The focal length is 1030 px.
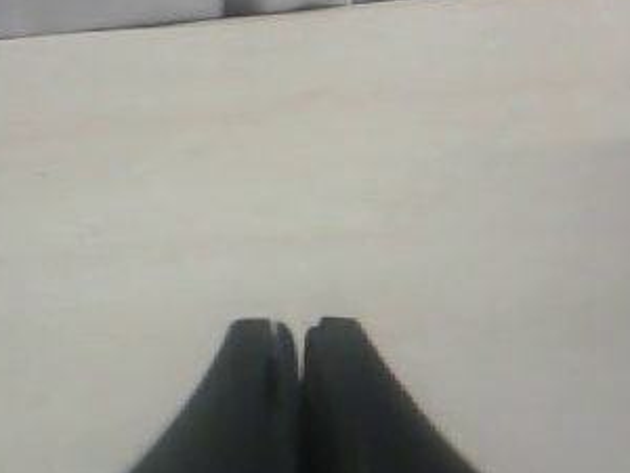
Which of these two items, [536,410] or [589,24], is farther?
[589,24]

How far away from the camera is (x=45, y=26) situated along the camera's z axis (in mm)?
666

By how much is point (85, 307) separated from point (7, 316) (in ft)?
0.108

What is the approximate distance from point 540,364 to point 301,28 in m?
0.334

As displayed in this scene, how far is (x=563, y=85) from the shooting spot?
0.567 metres

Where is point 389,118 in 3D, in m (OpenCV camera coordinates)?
(0.040, -0.063, 0.551)

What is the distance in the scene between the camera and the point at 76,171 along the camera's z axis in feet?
1.741

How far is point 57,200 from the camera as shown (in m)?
0.510

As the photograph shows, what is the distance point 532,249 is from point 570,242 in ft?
0.055

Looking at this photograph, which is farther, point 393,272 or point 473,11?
point 473,11

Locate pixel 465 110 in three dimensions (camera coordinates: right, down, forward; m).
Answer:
(0.081, -0.068, 0.554)

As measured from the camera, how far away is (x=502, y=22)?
0.642m

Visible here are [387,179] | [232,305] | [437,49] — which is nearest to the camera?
[232,305]

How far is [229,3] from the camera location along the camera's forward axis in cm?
66.9

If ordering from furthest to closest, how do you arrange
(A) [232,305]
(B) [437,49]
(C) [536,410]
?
(B) [437,49]
(A) [232,305]
(C) [536,410]

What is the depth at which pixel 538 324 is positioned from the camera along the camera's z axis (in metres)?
0.409

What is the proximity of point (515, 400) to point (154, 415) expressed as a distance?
5.16 inches

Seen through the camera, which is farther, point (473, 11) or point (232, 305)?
point (473, 11)

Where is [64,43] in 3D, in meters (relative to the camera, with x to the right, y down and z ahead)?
(-0.163, -0.125, 0.664)

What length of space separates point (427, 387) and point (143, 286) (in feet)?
0.445

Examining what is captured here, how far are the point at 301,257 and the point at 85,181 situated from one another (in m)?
0.134

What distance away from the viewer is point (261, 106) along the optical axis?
0.575 metres

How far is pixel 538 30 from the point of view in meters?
0.627
